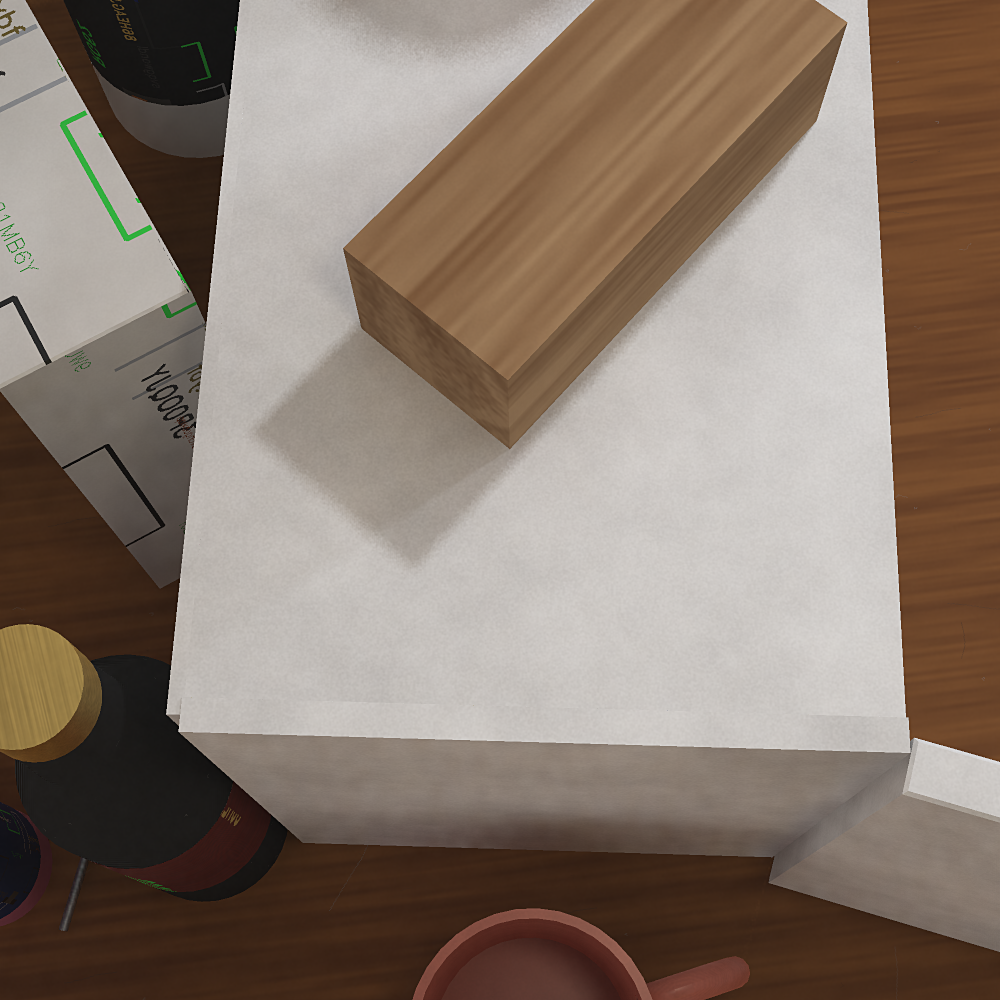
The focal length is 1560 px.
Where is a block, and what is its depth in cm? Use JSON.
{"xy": [585, 193], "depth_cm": 37.0}
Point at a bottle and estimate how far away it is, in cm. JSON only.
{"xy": [124, 771], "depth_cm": 41.4}
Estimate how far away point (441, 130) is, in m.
0.427
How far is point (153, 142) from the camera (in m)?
0.673
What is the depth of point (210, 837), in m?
0.475
